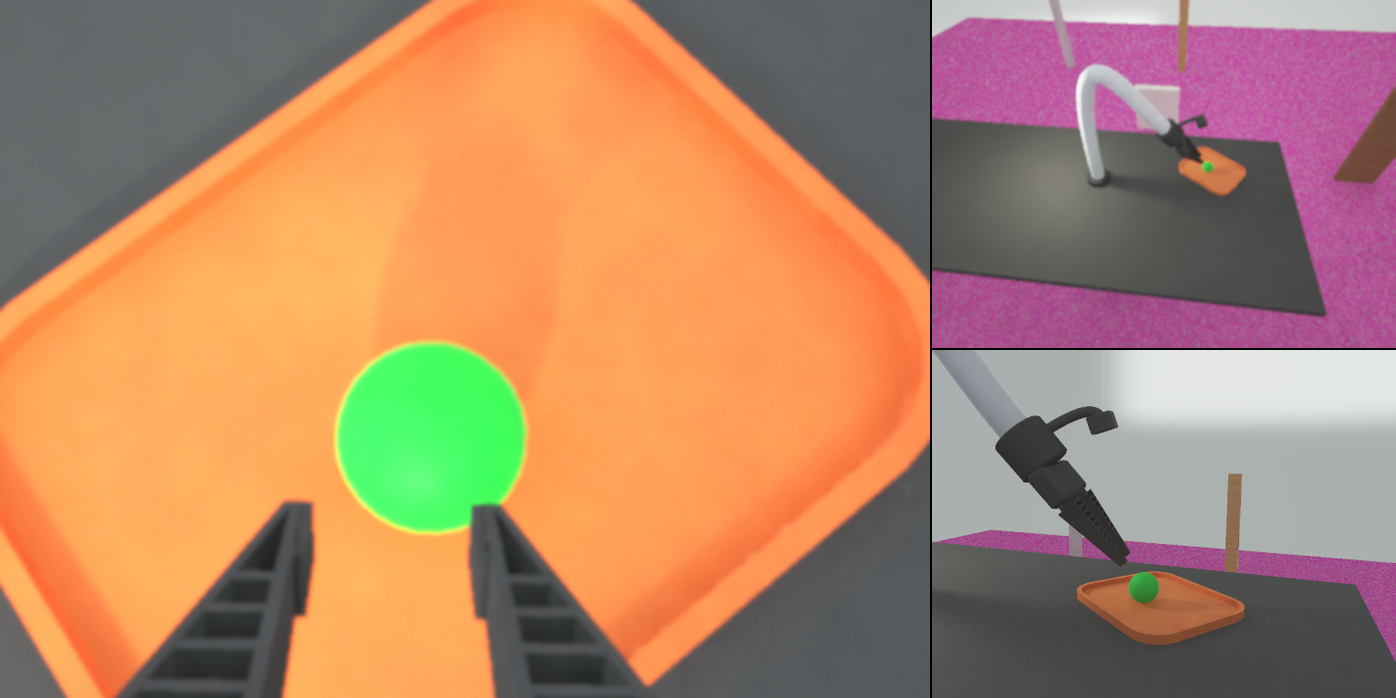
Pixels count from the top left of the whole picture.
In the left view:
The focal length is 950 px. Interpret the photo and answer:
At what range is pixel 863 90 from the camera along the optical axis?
0.28 m

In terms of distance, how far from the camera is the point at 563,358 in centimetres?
25.3

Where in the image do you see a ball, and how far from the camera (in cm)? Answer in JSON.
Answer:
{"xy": [430, 436], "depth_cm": 20.2}

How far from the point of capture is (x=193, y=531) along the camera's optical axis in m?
0.24

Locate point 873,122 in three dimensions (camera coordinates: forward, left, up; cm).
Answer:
(27.5, -11.3, 6.3)

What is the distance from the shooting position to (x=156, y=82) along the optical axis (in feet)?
0.95

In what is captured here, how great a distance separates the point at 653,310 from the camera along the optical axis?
257 mm

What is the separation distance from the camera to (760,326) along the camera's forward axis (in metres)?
0.25

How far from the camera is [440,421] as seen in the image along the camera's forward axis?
0.20m

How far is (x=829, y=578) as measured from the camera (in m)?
0.24

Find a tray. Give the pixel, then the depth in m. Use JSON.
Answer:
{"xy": [511, 239], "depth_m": 0.264}

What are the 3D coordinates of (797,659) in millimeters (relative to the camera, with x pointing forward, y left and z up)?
(231, -78, -74)
